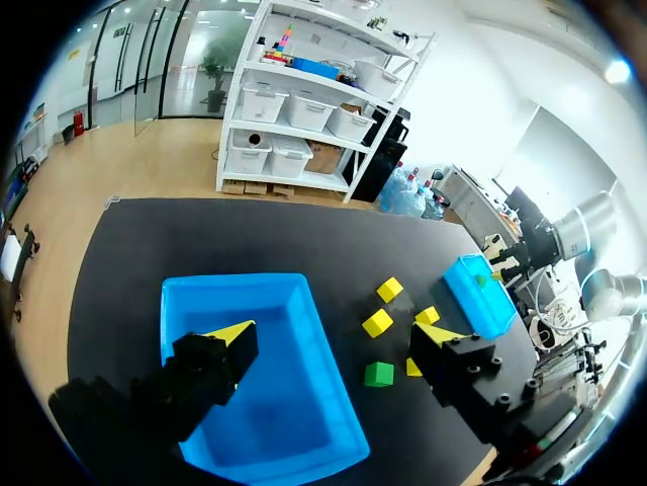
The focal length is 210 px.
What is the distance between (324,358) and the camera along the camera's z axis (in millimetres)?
206

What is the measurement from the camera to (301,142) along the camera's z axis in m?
1.512

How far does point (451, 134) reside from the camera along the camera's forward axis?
7.075ft

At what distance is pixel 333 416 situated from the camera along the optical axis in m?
0.187

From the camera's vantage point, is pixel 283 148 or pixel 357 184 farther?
pixel 357 184

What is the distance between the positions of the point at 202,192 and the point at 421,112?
2.306 m

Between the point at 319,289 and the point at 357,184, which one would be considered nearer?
the point at 319,289

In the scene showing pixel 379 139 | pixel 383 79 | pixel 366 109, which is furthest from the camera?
pixel 366 109

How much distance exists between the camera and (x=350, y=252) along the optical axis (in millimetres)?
420

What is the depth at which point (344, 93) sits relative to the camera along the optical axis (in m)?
1.475

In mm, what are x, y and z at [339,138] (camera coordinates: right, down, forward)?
(44, -802, 1424)

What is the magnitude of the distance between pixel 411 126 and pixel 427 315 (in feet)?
7.690

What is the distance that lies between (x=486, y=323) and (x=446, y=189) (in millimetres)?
3138

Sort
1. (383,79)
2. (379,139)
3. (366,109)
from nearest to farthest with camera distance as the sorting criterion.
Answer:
(383,79), (379,139), (366,109)

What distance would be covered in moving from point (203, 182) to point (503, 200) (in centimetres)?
342.3

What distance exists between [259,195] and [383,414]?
5.213 ft

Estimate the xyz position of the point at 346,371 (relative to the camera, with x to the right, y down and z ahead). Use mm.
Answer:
(18, 171, 259)

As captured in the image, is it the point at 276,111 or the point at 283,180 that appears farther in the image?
the point at 283,180

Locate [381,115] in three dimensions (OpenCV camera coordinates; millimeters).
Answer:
(398, -1078, 1479)

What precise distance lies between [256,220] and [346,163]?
1.686 metres

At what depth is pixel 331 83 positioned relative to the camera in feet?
3.410

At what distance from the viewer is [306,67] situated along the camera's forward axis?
0.916 m

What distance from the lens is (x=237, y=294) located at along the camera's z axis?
0.229 meters
